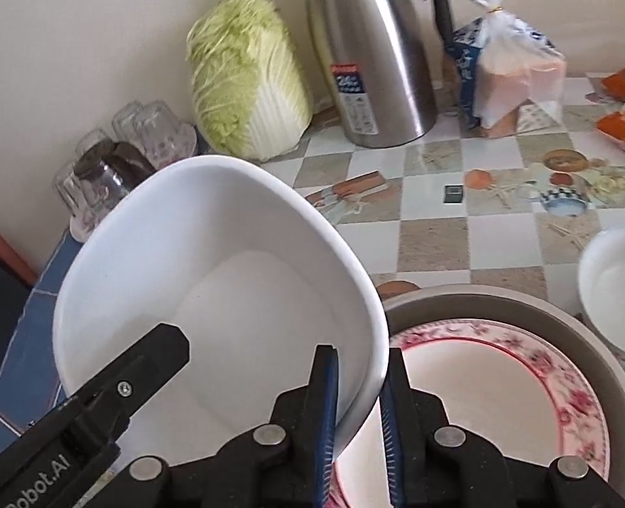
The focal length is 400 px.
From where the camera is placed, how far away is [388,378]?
102mm

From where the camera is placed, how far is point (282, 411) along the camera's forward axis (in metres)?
0.094

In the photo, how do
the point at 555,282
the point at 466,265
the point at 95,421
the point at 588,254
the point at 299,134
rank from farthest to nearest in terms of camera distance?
the point at 299,134, the point at 466,265, the point at 555,282, the point at 588,254, the point at 95,421

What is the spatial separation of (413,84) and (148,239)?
37.7cm

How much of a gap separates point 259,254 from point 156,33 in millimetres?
575

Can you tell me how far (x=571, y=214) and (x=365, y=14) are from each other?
0.290 metres

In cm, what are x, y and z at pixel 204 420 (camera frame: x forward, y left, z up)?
(15.9, 4.8, -7.1)

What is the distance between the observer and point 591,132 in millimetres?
375

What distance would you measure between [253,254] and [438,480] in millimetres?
118

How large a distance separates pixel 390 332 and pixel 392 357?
158mm

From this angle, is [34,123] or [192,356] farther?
[34,123]

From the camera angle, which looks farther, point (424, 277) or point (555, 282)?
point (424, 277)

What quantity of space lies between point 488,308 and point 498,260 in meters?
0.101

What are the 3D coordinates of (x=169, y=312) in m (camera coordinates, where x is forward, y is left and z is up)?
(0.169, 0.064, -0.026)

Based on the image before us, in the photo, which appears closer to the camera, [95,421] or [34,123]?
[95,421]

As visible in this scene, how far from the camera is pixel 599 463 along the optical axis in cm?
16.3

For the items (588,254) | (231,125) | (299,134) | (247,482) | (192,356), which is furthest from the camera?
(299,134)

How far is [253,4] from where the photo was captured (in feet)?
1.280

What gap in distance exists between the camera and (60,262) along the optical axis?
0.595 m

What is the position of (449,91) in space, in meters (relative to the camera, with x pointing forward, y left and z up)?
(0.476, -0.176, 0.214)

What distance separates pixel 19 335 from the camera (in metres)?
0.520

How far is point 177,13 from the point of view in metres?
0.516

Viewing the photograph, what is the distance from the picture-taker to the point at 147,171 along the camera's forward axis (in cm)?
52.7
